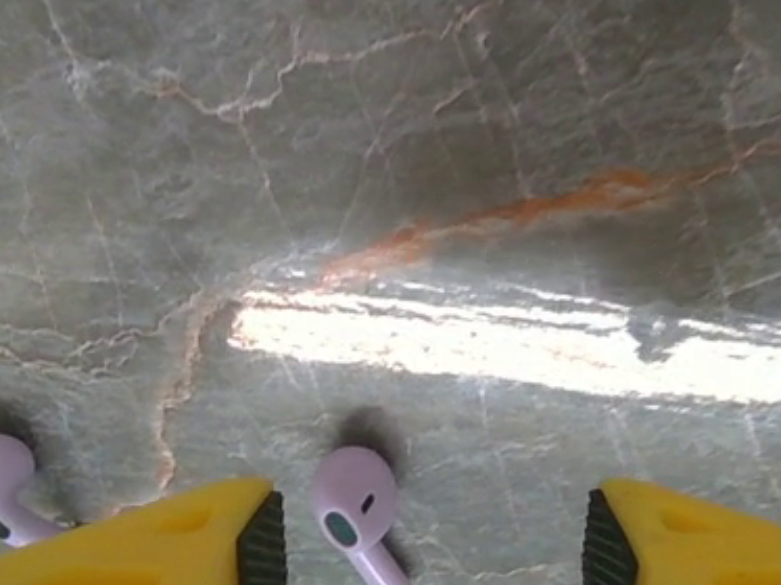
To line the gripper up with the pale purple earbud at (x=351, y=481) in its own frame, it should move 1.3 cm left and 2.2 cm down.
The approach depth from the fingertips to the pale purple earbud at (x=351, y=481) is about 2.8 cm.
